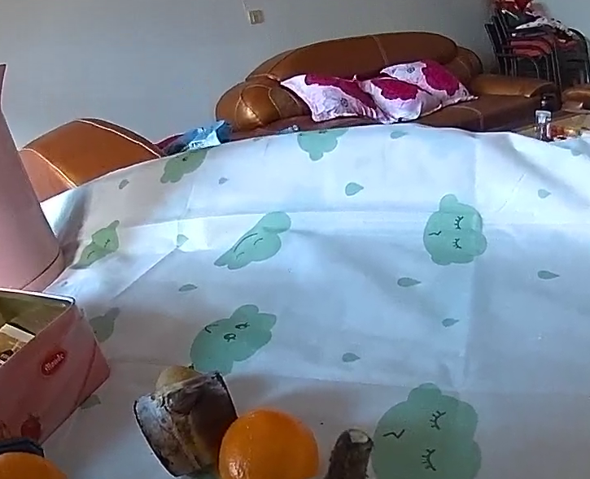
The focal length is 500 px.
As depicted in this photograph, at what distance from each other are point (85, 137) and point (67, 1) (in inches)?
52.96

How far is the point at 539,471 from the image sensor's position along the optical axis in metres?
0.15

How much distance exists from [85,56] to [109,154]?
133.9cm

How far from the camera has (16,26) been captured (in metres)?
2.07

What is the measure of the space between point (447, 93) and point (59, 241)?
2.79 meters

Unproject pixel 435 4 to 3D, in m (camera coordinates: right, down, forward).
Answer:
(1.052, -1.968, 3.628)

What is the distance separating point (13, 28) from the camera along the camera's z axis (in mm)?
2070

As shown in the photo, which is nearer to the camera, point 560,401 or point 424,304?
point 560,401

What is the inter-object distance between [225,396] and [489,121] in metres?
2.87

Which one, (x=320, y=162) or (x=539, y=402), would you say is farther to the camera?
(x=320, y=162)

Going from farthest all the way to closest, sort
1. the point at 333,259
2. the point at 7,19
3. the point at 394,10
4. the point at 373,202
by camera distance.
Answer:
the point at 394,10
the point at 7,19
the point at 373,202
the point at 333,259

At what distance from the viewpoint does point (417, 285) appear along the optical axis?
0.940 feet

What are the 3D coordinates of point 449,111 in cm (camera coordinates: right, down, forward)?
(84.3, -75.9, 269.3)

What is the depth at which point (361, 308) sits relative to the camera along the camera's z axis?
275mm

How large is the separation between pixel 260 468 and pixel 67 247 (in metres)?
0.41

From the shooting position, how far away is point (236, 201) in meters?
0.42

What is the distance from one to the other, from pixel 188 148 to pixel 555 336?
4.582ft

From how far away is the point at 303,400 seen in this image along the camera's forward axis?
21.3 centimetres

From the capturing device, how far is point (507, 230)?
1.058 feet

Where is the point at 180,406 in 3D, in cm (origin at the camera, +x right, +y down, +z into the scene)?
(-4.3, 6.0, 17.5)

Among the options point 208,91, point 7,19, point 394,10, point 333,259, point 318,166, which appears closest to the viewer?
point 333,259

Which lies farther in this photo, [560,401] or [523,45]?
[523,45]

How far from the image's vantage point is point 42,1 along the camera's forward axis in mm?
2122
